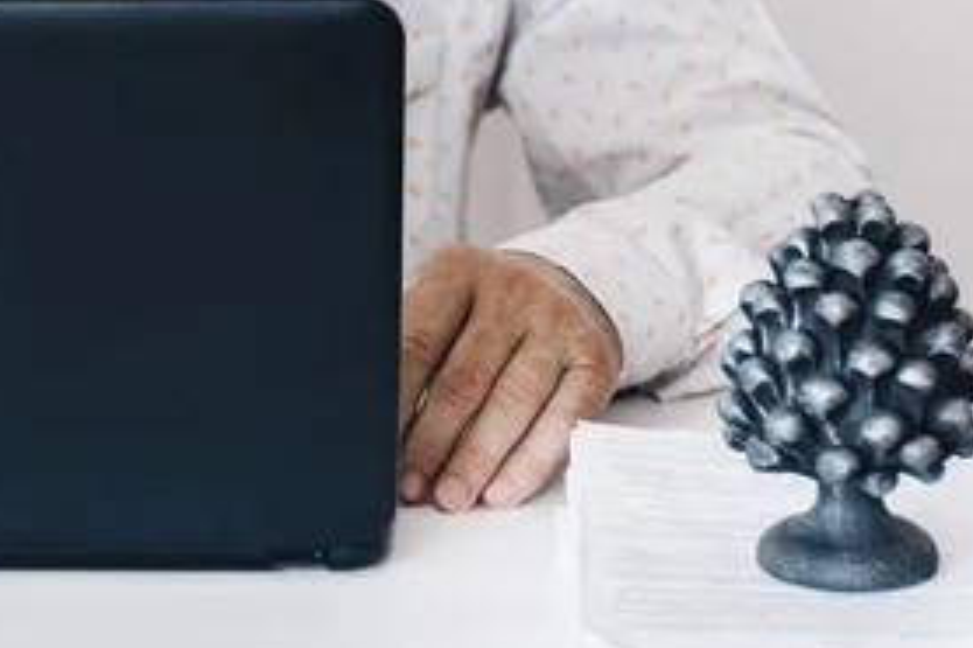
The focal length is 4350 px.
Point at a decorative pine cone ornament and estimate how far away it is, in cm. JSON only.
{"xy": [852, 390], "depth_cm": 162.3}
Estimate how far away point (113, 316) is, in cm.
167.0
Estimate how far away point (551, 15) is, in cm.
245.6
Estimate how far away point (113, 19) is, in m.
1.637
